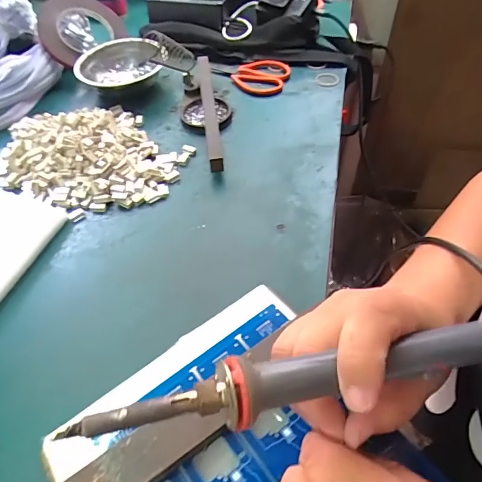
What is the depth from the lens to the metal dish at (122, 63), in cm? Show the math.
Opposite edges: (72, 69), (159, 47)
Actual span parallel to the image plane ≈ 12.7 cm
Apparent span = √((159 - 72)² + (69 - 47)²) = 90 px
Focal length ≈ 400 px
Depth = focal length · actual span / apparent span = 400 · 12.7 / 90 = 56.4 cm
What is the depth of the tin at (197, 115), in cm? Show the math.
Opposite edges: (181, 113), (232, 113)
Actual span parallel to the image plane ≈ 6.6 cm
Apparent span = 232 - 181 = 51 px
Depth = focal length · actual span / apparent span = 400 · 6.6 / 51 = 51.8 cm
